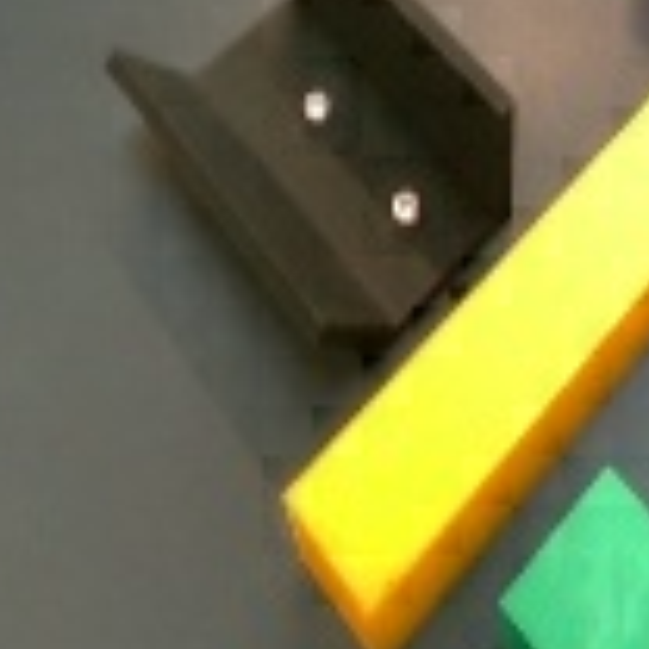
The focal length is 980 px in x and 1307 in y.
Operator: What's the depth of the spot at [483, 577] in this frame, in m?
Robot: The spot at [483, 577] sits about 0.301 metres away.
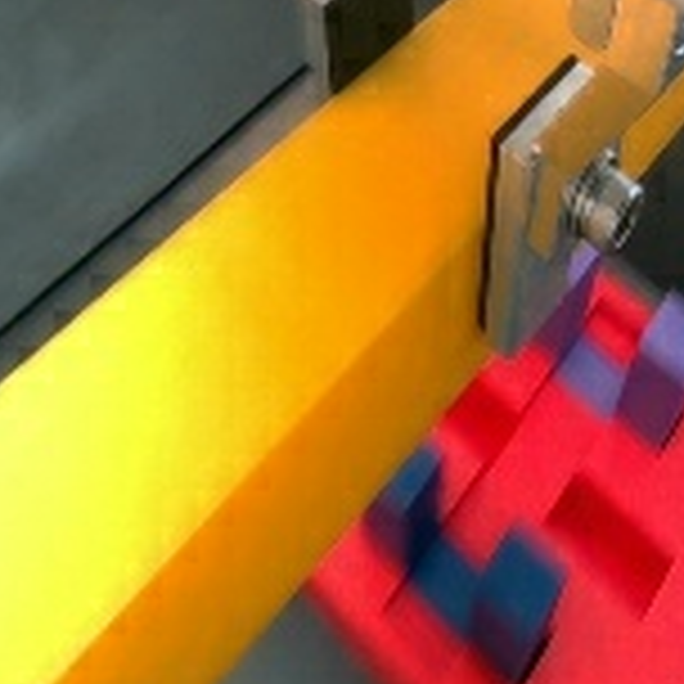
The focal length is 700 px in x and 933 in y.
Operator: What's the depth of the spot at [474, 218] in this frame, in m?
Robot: The spot at [474, 218] sits about 0.134 metres away.
